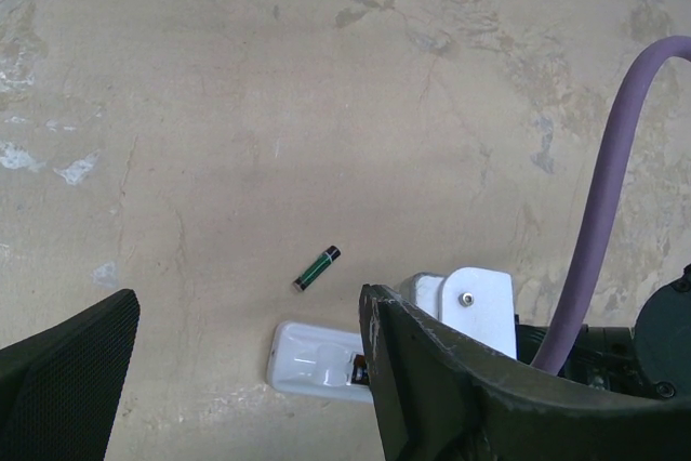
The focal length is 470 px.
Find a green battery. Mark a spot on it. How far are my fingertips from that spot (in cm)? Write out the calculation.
Where the fingertips would meet: pixel (254, 292), depth ~ 14.8 cm
Green battery: pixel (331, 254), depth ~ 35.2 cm
Forward = object depth - fingertip depth = 35.2 - 14.8 = 20.4 cm
Right of the fingertips ~ 4.7 cm
Down from the fingertips ~ 0.5 cm
Straight-line distance = sqrt(forward**2 + right**2 + down**2) = sqrt(20.4**2 + 4.7**2 + 0.5**2) = 20.9 cm
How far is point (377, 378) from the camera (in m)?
0.131
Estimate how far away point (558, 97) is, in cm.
47.5
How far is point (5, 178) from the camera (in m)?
0.284
